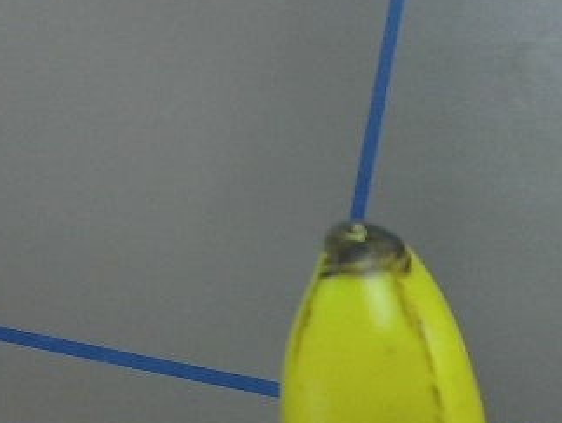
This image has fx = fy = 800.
depth to the spot at (474,28):
54.7 centimetres
depth reading for the spot at (44,347):
58.5 centimetres
the spot at (279,261) depth (from camera):
55.5 centimetres
the spot at (282,30) camera depth:
58.0 centimetres
d(the spot at (279,261), the spot at (44,347)):
18.0 centimetres
the spot at (200,206) → the spot at (7,289) length:
15.5 centimetres
